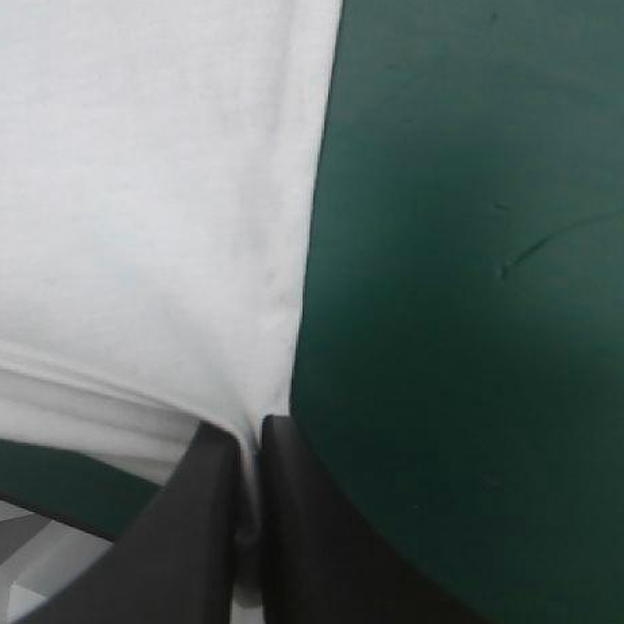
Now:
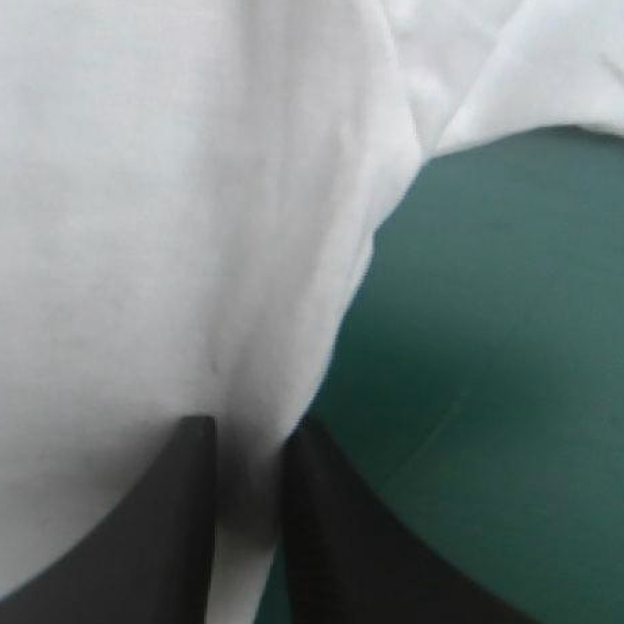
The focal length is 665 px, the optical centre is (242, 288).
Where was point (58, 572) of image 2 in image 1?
on the gripper
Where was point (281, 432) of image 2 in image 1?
moved
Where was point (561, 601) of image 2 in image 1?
out of view
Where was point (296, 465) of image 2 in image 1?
on the gripper
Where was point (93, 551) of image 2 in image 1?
on the gripper
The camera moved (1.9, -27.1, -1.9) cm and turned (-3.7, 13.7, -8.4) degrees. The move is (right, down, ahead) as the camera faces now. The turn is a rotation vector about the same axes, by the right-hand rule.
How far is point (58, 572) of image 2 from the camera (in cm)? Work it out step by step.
Same point in image 1: it moves with the camera, so can't triangulate
Depth by eye: about 7.2 cm
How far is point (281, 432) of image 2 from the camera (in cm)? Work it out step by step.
Same point in image 1: it moved, so can't triangulate
Depth by eye: about 11.1 cm
